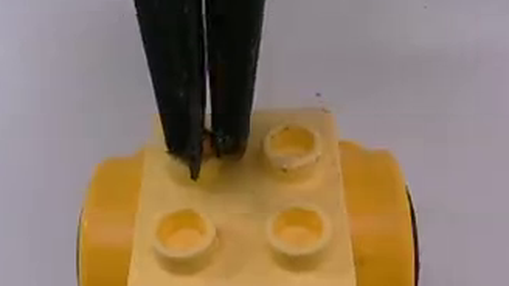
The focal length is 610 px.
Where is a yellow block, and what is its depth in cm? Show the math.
Location: (241, 268)
Edge pixels: (133, 238), (349, 229)
Apparent span = √((349 − 133)² + (238 − 229)²) = 216 px
Physical span ≈ 3.1 cm
Depth = focal length × physical span / apparent span = 610 × 3.1 / 216 = 8.8 cm
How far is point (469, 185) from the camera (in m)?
0.139
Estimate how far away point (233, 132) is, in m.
0.088
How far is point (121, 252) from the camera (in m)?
0.096
